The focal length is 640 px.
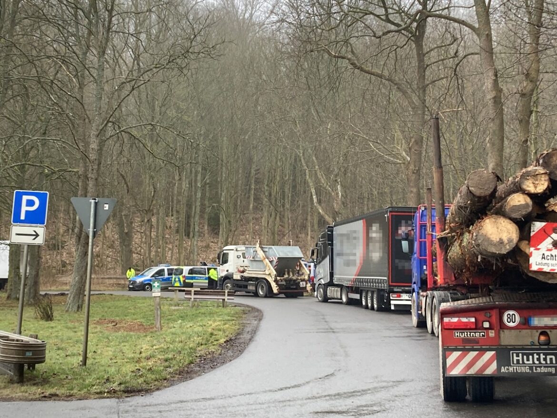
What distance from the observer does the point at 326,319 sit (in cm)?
1988

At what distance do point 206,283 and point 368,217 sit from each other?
1923 centimetres

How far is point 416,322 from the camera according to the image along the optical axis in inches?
680

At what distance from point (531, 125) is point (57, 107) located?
17214mm

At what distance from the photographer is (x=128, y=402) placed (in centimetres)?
787

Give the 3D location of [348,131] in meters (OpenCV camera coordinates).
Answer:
(3.31, -3.67, 30.03)

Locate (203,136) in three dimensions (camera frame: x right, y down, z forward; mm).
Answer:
(-5298, -5130, 44969)

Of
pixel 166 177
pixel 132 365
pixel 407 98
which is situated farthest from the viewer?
pixel 166 177

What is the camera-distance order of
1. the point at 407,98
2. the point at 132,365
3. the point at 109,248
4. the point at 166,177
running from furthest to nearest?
the point at 109,248, the point at 166,177, the point at 407,98, the point at 132,365

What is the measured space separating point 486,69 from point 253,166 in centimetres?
3560

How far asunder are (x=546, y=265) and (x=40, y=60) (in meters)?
16.8

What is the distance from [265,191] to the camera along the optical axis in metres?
49.9

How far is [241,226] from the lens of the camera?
59688 millimetres

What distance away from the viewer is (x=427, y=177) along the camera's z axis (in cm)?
3556

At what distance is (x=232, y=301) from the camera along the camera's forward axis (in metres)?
30.3

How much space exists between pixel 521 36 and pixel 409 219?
29.4 ft

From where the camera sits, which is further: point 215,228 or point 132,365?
point 215,228

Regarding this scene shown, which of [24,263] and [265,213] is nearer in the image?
[24,263]

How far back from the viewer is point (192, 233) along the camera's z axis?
5041 centimetres

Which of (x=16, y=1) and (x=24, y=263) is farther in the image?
(x=16, y=1)

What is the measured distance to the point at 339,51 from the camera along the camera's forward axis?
21734 mm

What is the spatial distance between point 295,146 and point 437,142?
31.5m

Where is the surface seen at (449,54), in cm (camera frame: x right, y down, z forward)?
(711, -640, 2644)
